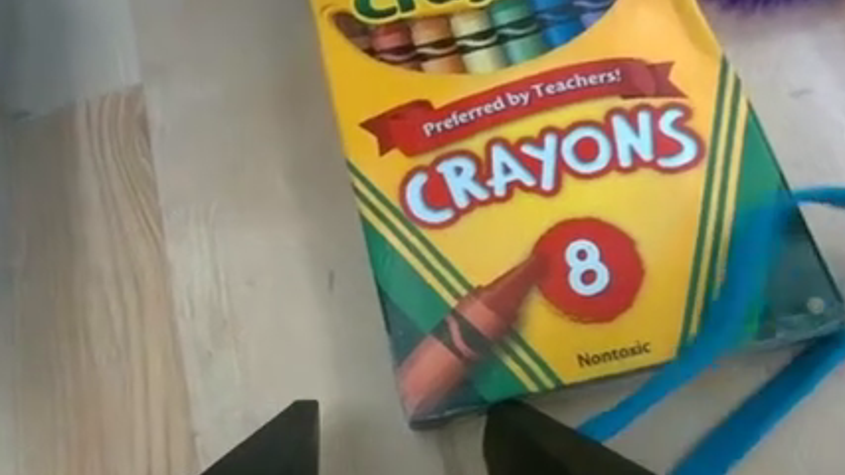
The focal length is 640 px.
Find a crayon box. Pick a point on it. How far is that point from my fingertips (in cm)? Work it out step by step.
Where the fingertips would meet: at (411, 426), depth ≈ 11.0 cm
Crayon box: at (557, 151), depth ≈ 11.3 cm
Ahead = object depth - fingertip depth = 11.3 - 11.0 = 0.3 cm
Right of the fingertips ≈ 2.6 cm
Down from the fingertips ≈ -4.8 cm
Distance = √(ahead² + right² + down²) = √(0.3² + 2.6² + (-4.8)²) = 5.5 cm
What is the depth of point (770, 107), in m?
0.12
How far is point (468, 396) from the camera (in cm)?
10.5
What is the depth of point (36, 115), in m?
0.15
